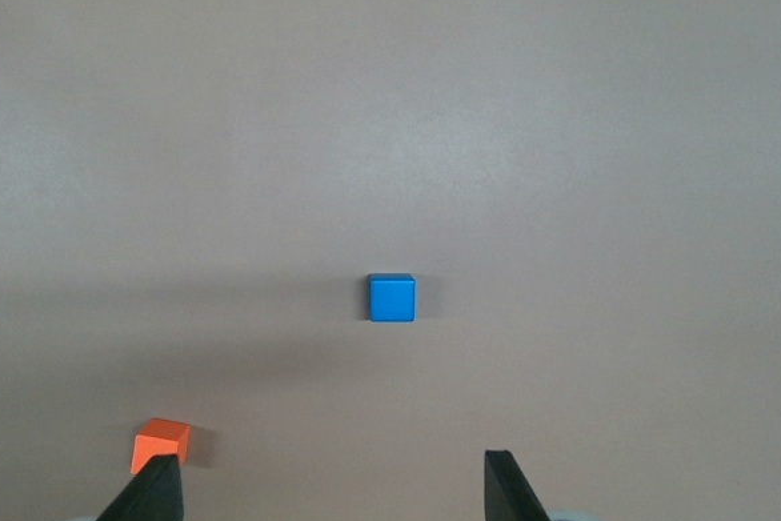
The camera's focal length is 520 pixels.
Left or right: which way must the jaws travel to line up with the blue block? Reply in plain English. My answer: right.
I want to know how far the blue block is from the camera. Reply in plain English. I'd say 0.578 m.
